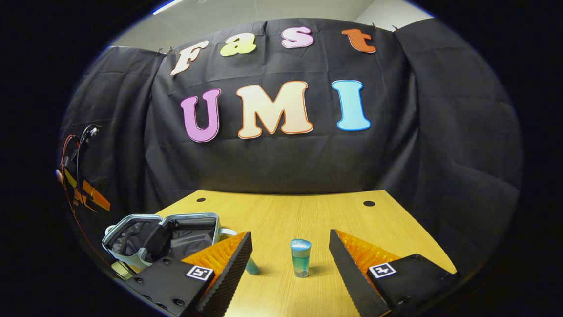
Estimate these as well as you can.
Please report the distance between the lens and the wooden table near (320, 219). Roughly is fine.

Estimated at 542 mm.

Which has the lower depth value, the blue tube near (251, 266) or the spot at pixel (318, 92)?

The blue tube near (251, 266) is nearer.

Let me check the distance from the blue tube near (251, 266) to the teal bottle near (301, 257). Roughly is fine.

They're about 138 mm apart.

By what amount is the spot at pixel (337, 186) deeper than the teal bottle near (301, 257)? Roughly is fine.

That's about 499 mm.

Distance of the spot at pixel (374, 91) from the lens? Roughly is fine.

Roughly 635 mm from the viewpoint.

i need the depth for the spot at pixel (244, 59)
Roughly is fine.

Its depth is about 709 mm.

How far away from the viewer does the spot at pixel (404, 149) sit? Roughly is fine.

Approximately 659 mm.

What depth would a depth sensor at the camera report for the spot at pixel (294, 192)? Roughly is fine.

Close to 787 mm.

